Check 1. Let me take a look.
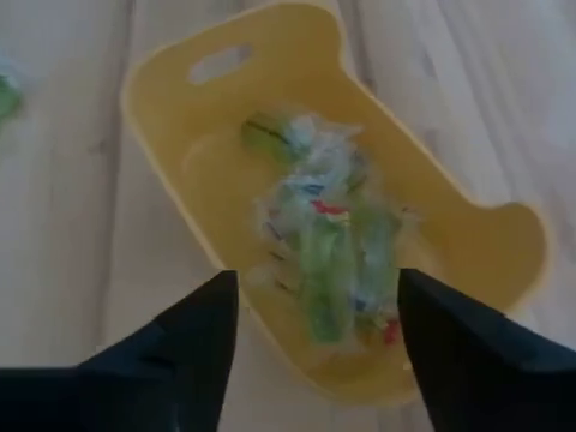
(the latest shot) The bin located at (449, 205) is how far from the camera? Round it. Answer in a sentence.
It's roughly 7 in from the lens.

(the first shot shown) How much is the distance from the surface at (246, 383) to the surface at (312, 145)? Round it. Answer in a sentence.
It comes to 4 in.

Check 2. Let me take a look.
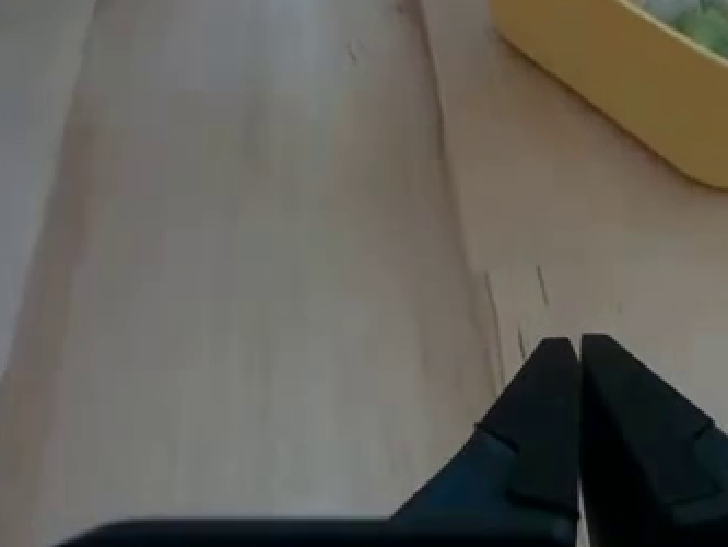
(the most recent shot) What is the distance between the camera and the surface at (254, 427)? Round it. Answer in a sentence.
It's roughly 8 in from the lens.

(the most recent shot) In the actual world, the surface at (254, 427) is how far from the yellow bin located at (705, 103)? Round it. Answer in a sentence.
My estimate is 6 in.

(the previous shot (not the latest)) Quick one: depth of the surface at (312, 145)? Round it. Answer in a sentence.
That's 7 in.

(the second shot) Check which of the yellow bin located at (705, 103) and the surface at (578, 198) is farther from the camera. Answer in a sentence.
The surface at (578, 198) is more distant.

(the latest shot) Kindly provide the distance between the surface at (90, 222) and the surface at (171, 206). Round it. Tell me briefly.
Close to 1 in.

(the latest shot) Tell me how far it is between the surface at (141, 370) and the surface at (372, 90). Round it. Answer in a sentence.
It comes to 5 in.

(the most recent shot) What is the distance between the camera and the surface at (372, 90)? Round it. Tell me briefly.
Somewhere near 11 in.

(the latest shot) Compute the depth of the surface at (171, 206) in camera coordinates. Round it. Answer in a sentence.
It's about 10 in away.

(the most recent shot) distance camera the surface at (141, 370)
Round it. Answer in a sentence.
That's 9 in.

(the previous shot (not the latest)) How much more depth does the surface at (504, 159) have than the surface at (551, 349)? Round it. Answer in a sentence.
I'd say 6 in.

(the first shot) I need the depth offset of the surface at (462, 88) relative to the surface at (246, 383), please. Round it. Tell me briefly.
Roughly 3 in farther from the camera.

